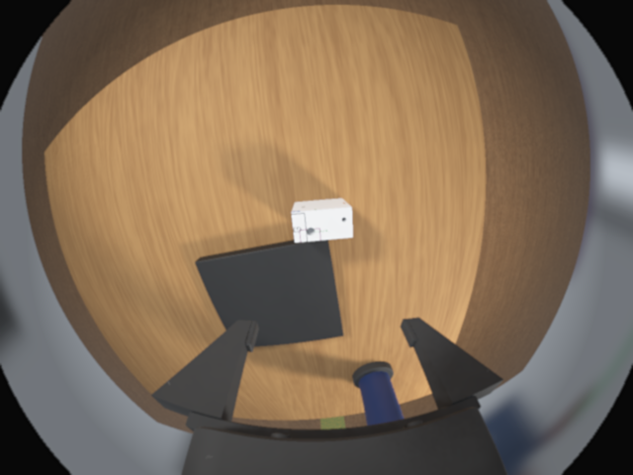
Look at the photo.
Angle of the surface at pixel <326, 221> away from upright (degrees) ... 90
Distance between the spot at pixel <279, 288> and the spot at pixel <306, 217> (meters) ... 0.122
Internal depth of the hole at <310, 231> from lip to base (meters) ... 0.009
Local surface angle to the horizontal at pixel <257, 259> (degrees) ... 0
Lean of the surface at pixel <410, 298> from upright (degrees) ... 90
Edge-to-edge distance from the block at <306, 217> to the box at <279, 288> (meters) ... 0.013
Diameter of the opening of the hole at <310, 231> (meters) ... 0.009
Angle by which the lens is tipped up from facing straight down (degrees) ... 19
